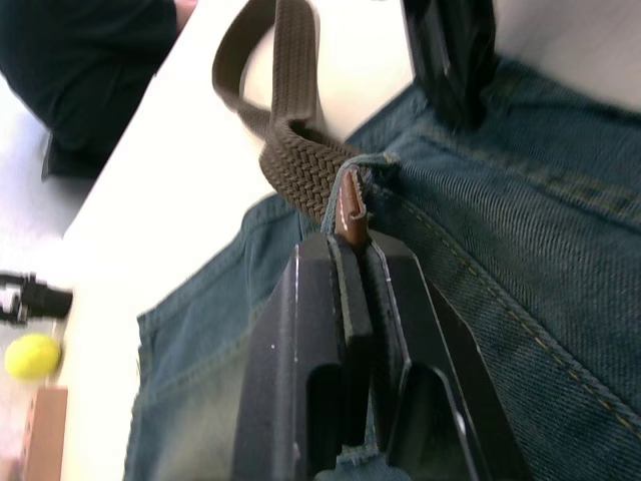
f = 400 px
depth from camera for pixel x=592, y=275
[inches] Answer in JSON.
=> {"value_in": 4.2}
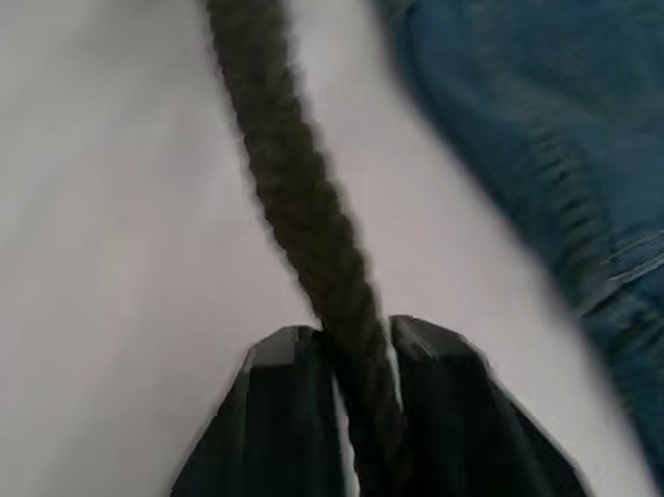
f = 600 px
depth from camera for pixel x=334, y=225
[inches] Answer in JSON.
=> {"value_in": 3.1}
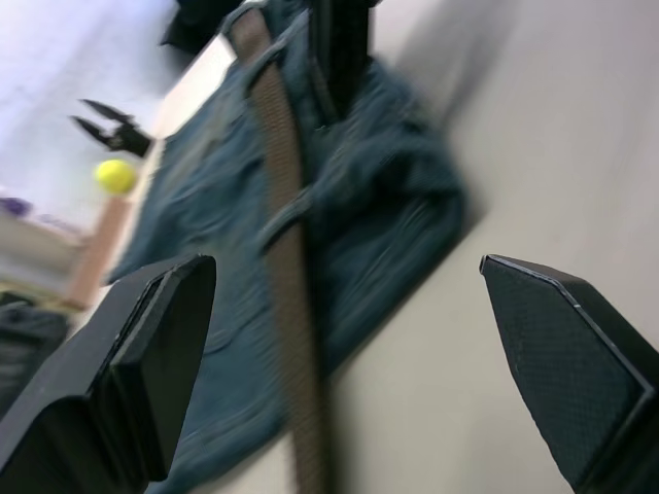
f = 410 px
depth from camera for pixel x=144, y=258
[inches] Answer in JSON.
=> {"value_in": 15.9}
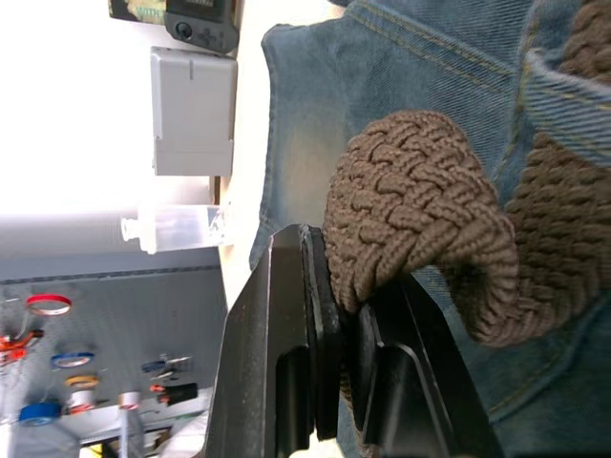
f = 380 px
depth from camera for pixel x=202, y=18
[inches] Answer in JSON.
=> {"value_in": 18.9}
